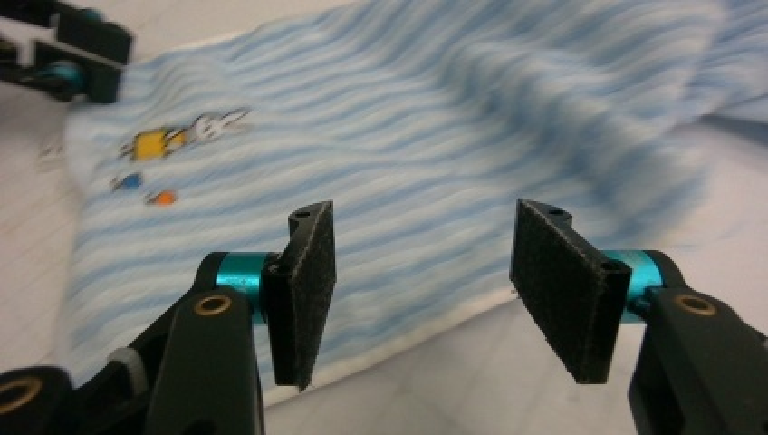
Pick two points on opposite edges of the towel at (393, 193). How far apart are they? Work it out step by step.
Actual size ≈ 29.6 cm
Opposite edges: (84, 193), (707, 193)
Apparent size = 707 - 84 = 623 px
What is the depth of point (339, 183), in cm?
19.2
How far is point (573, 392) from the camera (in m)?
0.130
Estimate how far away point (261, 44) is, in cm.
27.7
